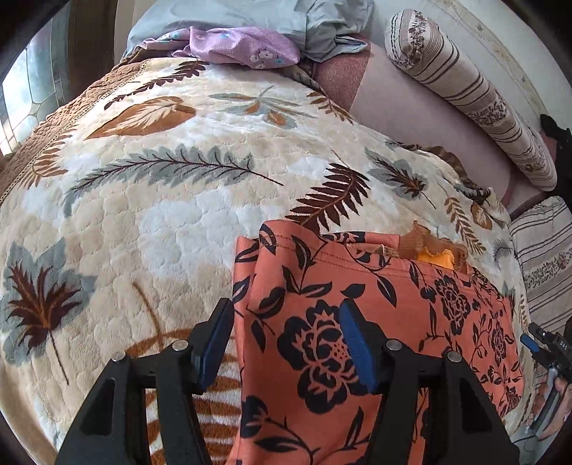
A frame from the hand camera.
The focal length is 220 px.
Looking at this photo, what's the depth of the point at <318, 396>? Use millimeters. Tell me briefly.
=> The depth of the point at <318, 396> is 113 mm.
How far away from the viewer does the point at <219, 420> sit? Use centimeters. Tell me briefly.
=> From the viewpoint of this photo, the point at <219, 420> is 10.5 cm away.
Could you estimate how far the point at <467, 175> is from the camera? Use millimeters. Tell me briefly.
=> From the lens, the point at <467, 175> is about 428 mm away.
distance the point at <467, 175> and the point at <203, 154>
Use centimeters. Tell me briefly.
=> Straight-line distance, the point at <467, 175> to the point at <203, 154>: 63.8 cm.
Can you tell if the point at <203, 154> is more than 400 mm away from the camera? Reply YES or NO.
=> NO.
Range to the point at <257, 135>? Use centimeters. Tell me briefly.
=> Seen from the camera, the point at <257, 135> lies at a depth of 25.4 cm.
